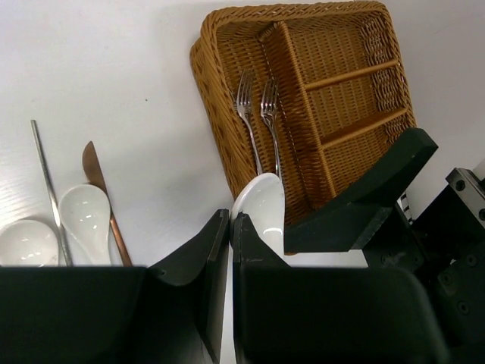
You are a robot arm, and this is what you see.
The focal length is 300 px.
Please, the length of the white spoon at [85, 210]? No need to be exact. 7 centimetres
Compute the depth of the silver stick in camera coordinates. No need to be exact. 27 centimetres
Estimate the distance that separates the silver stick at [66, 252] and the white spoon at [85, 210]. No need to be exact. 4 centimetres
